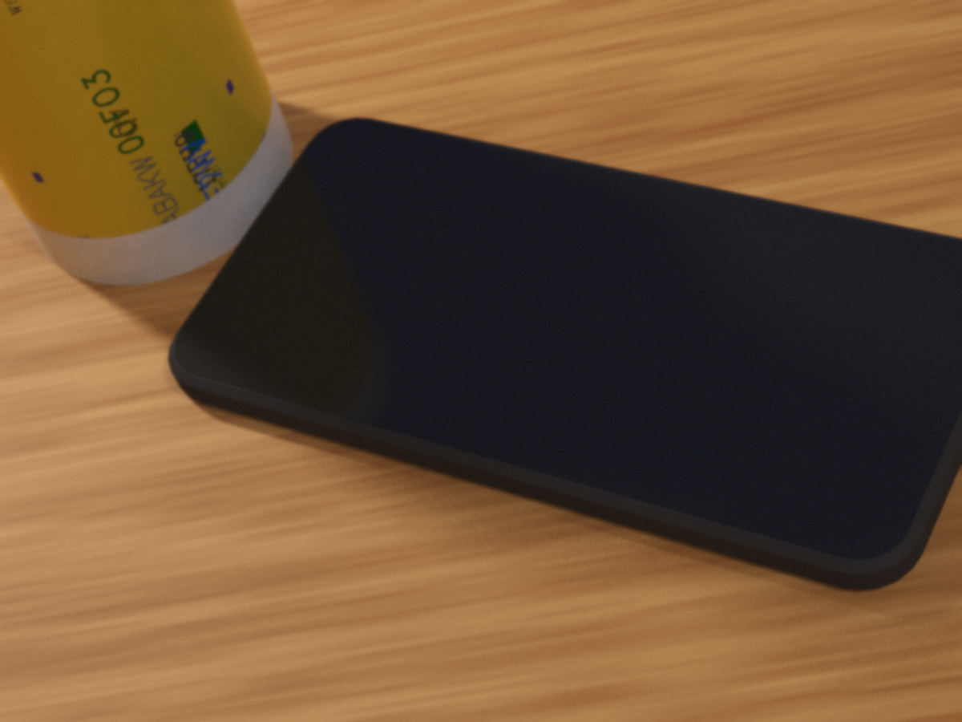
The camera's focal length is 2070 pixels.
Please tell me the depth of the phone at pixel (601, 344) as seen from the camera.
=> Its depth is about 38.6 centimeters.
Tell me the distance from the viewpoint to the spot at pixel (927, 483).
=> The camera is 35.1 centimeters from the spot at pixel (927, 483).
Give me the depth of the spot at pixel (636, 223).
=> 40.4 centimeters from the camera.
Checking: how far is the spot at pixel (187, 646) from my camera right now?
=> I'd estimate 37.6 centimeters.
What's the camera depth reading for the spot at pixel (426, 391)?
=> Around 38.9 centimeters.
